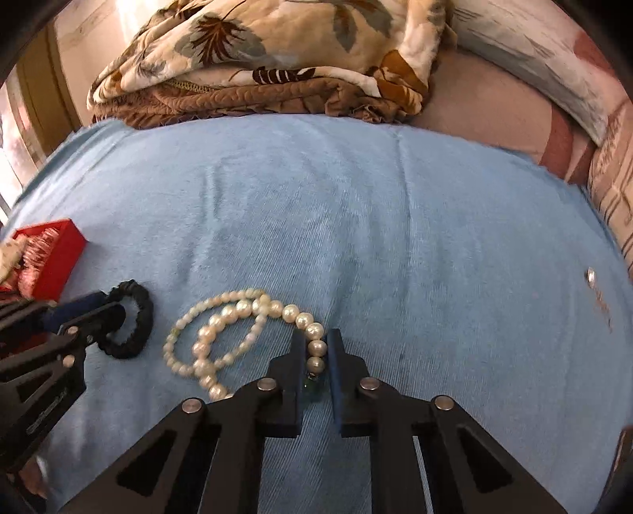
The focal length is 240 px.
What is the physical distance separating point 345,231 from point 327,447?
0.436 ft

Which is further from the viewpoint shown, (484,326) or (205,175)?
(205,175)

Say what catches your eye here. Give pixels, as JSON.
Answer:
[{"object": "black bracelet", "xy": [144, 316]}, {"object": "larger pearl strand", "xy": [317, 348]}]

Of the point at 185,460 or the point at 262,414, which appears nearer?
the point at 185,460

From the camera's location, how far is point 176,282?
0.145 meters

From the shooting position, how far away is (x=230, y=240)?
16.2 centimetres

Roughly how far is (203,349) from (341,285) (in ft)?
0.286

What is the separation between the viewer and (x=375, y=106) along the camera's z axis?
0.270 m

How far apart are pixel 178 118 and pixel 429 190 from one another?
40.8 centimetres

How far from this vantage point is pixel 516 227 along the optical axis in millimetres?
169

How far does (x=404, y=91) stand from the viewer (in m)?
0.245

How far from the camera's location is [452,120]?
272mm

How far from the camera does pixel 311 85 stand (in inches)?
10.17

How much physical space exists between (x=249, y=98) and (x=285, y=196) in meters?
0.225

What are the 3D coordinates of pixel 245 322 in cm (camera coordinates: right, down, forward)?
(-3.8, 2.8, 13.2)

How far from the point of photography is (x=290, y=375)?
3.37 inches

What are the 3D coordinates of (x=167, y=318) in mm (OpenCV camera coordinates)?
(-91, 28, 132)

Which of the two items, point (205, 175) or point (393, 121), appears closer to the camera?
point (205, 175)
